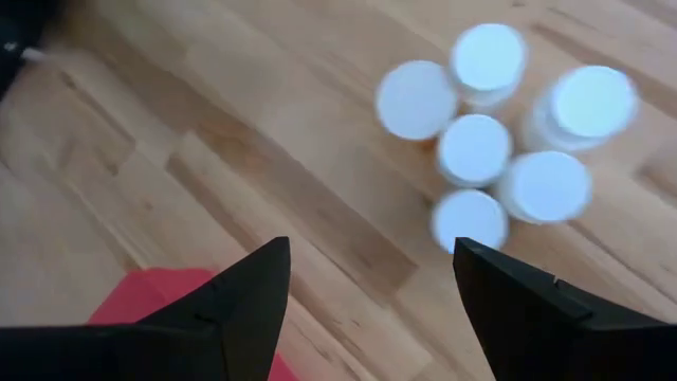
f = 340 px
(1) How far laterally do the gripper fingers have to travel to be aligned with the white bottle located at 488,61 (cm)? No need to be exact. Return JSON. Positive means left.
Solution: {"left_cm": -7}
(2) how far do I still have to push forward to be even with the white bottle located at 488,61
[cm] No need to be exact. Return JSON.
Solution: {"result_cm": 10}
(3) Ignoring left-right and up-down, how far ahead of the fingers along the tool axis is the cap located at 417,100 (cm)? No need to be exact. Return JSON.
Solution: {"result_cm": 10}
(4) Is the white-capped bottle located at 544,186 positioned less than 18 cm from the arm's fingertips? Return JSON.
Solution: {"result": true}
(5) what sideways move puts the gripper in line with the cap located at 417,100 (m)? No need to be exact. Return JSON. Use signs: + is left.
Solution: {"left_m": -0.03}
